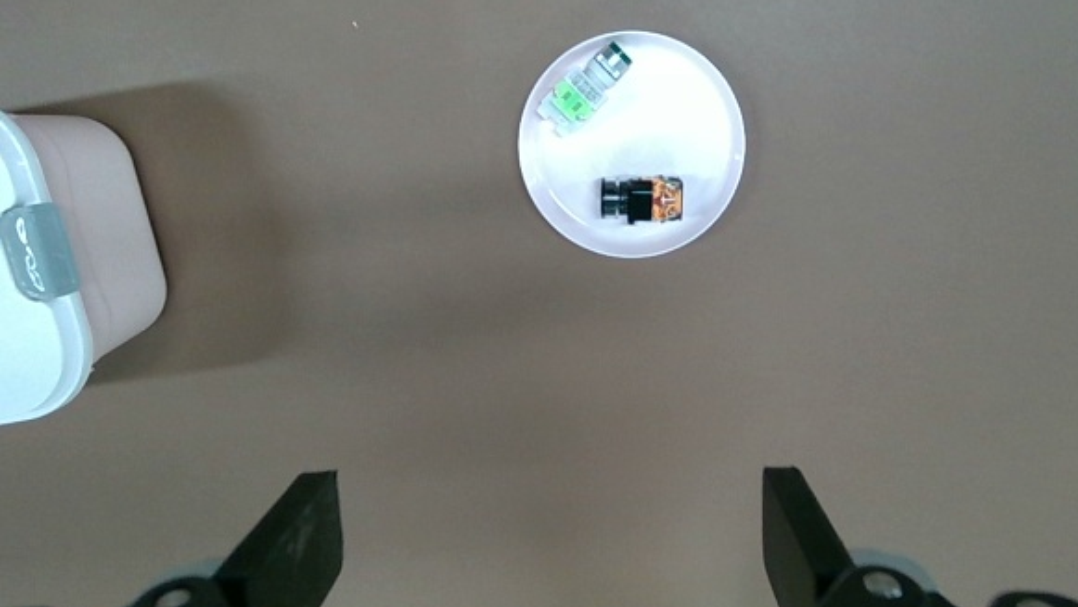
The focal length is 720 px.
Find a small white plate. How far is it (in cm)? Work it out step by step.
Pixel: (702, 129)
Edges: (551, 225), (711, 64)
Apparent size = sqrt((711 - 551)**2 + (225 - 64)**2) = 227 px
Physical size ~ 18.7 cm
Distance = focal length * physical size / apparent size = 720 * 18.7 / 227 = 59.3 cm
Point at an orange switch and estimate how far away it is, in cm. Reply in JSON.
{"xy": [644, 201], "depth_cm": 58.8}
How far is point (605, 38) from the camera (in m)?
0.585
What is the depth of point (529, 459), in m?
0.663
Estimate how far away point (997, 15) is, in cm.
56.8
